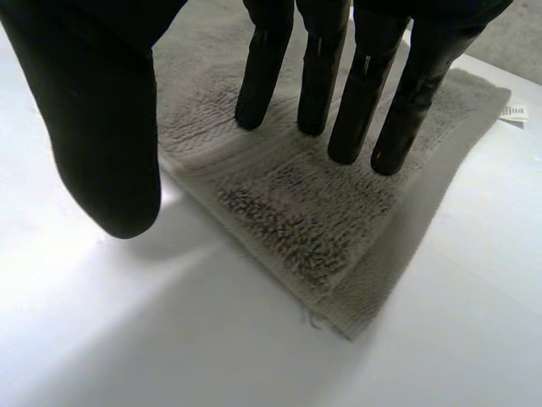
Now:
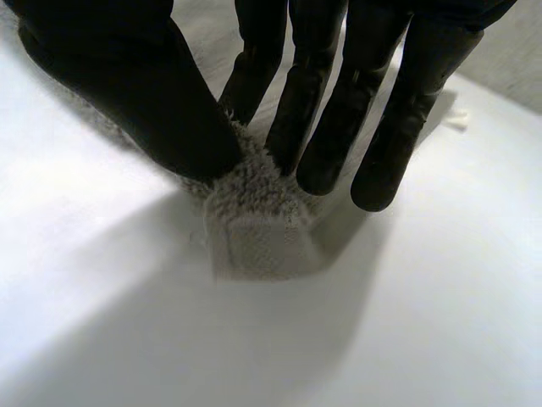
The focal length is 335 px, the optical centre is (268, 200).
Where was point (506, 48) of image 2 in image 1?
out of view
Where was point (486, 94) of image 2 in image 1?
[537, 89]
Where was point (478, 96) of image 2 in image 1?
[528, 91]
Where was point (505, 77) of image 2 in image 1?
out of view
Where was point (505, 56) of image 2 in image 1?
out of view
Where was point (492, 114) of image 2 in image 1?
out of view
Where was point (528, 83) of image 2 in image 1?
out of view
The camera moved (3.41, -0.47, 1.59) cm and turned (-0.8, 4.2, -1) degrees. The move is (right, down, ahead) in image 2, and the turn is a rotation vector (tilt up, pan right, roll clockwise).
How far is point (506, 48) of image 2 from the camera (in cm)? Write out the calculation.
Same point in image 1: out of view, so can't triangulate
Estimated depth ~ 50.2 cm
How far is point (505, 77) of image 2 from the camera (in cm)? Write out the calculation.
Same point in image 1: out of view, so can't triangulate
Estimated depth ~ 51.7 cm
